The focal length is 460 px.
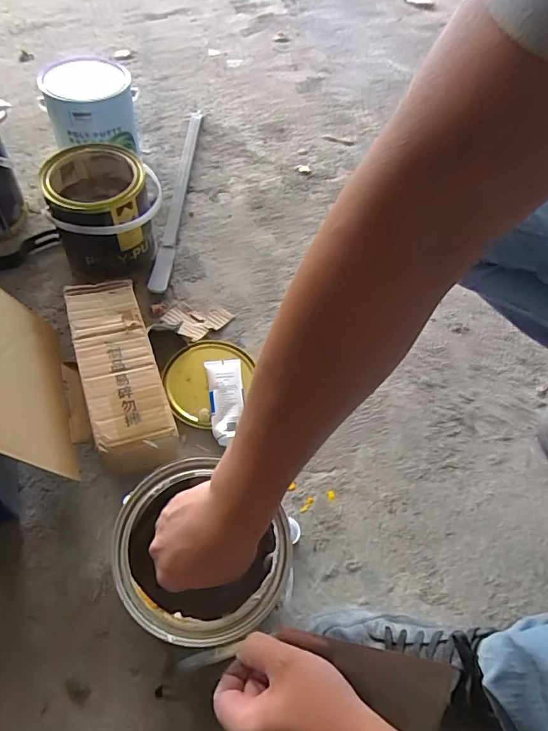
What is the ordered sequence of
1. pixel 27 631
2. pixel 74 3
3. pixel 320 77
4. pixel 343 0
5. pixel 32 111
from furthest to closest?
pixel 343 0 → pixel 74 3 → pixel 320 77 → pixel 32 111 → pixel 27 631

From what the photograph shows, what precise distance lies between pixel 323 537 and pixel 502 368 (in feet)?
1.355

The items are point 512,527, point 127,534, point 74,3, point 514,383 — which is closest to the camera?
point 127,534

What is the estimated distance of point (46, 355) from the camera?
23.05 inches

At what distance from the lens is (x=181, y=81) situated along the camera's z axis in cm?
122.1

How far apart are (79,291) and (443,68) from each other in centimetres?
53.0

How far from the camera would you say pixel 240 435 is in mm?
342

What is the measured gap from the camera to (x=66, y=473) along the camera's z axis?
0.494 m

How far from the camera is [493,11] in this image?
0.205 m

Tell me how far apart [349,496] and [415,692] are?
0.272 m

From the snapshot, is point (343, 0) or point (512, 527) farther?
point (343, 0)

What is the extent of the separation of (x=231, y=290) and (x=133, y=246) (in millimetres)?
175

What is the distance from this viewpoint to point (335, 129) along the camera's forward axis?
3.729ft

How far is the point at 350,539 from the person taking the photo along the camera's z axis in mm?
577

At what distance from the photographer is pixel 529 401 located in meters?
0.730

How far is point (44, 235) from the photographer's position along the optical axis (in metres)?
0.799

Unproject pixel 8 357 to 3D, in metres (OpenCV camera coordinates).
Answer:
(-0.310, -0.009, 0.518)

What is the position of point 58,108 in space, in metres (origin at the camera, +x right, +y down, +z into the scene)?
(-0.380, -0.450, 0.805)

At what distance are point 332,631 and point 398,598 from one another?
114 millimetres

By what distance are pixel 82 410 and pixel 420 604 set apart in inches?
18.90

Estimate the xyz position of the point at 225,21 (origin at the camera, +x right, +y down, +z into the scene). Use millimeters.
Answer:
(-156, -1069, 1474)

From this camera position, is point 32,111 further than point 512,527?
Yes

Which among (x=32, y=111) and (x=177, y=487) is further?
(x=32, y=111)
